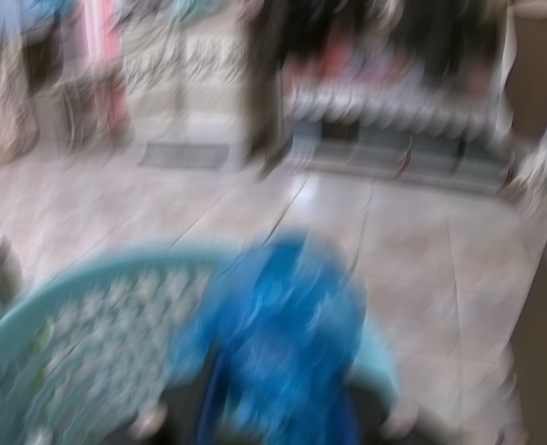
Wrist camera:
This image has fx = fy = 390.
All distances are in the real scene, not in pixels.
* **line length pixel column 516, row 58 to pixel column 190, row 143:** 5.2 feet.
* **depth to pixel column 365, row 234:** 4.3 feet.
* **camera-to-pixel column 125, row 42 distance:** 6.0 feet.
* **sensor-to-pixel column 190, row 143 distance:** 6.5 feet.
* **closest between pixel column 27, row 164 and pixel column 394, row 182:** Pixel column 394, row 182.
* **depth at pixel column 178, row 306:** 1.0 feet.
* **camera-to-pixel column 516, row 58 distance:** 3.8 feet.
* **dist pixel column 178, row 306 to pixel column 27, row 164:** 8.5 feet.
